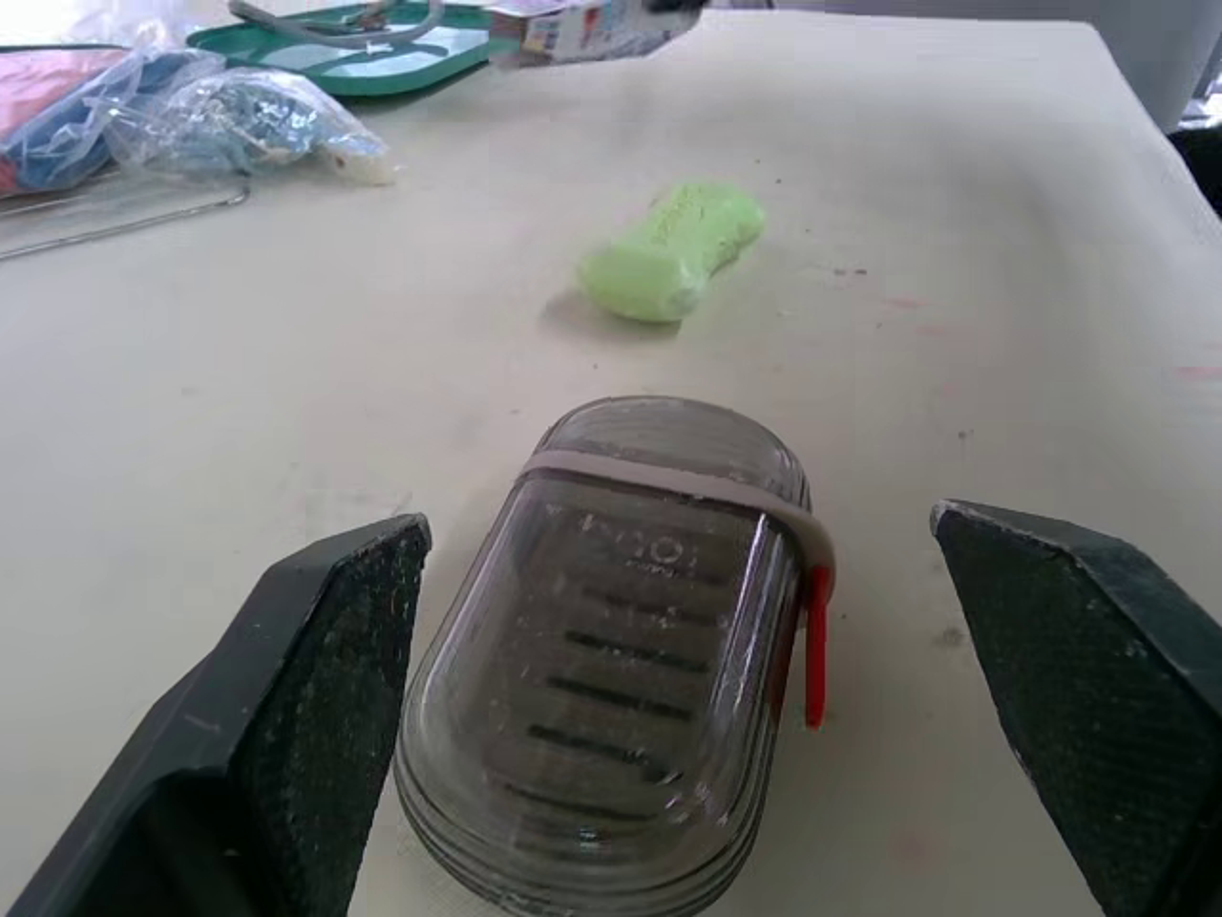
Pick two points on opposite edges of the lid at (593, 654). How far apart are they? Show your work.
Real size ≈ 6.2 cm
Edges: (443, 625), (780, 691)
Apparent size = √((780 − 443)² + (691 − 625)²) = 343 px
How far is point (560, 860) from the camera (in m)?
0.109
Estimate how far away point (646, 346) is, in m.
0.268
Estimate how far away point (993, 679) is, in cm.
8.8
